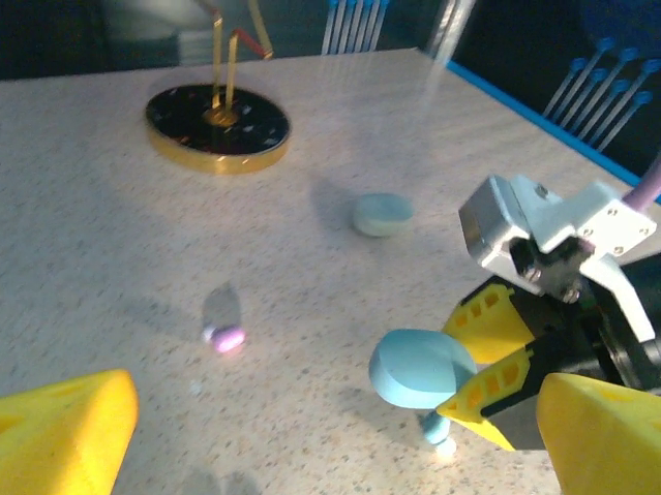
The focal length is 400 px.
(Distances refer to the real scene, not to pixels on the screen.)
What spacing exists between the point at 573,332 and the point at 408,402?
8.7 cm

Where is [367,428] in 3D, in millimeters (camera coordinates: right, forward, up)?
(24, 262, -118)

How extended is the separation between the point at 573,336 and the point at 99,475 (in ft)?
0.588

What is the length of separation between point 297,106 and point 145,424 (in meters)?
0.418

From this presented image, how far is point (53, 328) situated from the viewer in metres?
0.261

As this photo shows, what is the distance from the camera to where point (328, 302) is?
1.066 feet

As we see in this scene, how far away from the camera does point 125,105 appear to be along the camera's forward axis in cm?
44.9

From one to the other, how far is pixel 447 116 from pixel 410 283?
1.181ft

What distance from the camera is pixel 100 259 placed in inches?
12.01

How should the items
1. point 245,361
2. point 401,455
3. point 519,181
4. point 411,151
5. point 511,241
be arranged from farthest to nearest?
point 411,151, point 245,361, point 401,455, point 519,181, point 511,241

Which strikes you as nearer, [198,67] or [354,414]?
[354,414]

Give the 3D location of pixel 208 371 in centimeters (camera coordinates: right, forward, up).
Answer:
(-8.0, 26.5, -8.2)

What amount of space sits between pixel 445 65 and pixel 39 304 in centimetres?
80.3

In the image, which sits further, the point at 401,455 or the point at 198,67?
the point at 198,67

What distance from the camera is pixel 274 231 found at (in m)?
0.365

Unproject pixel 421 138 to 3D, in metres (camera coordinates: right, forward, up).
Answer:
(0.123, 0.545, 0.147)

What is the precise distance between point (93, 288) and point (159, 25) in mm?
369

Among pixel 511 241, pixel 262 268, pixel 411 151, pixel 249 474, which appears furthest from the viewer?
pixel 411 151

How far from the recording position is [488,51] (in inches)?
29.63

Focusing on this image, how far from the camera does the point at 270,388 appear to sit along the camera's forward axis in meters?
0.266

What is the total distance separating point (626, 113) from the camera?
617 mm

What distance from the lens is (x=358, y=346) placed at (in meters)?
0.302

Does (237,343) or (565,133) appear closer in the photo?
(237,343)
